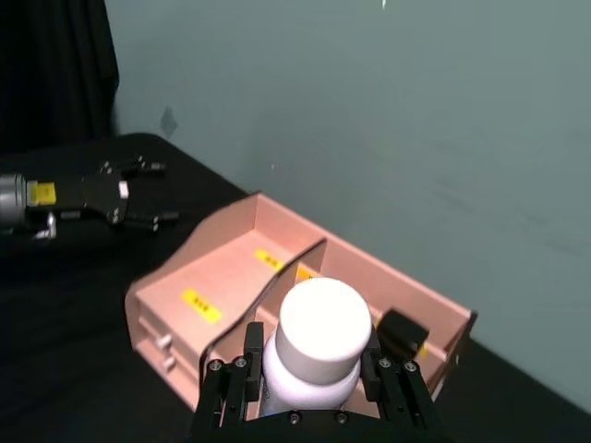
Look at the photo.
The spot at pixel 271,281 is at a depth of 347 millimeters.
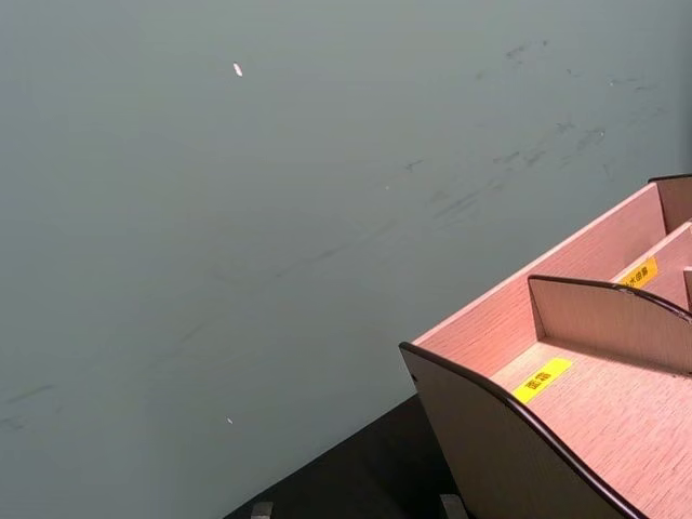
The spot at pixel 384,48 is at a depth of 380 millimeters.
